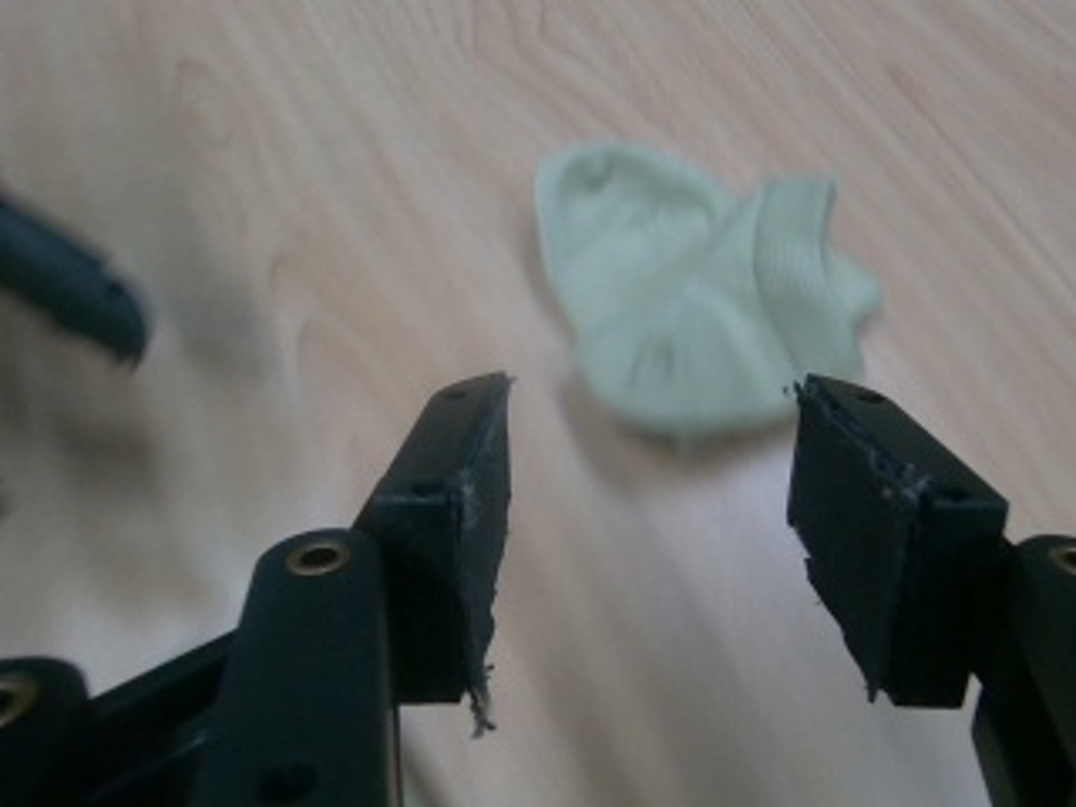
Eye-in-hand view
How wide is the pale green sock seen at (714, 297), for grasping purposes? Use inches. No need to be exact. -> 3 in.
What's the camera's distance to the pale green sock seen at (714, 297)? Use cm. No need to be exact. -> 20 cm.
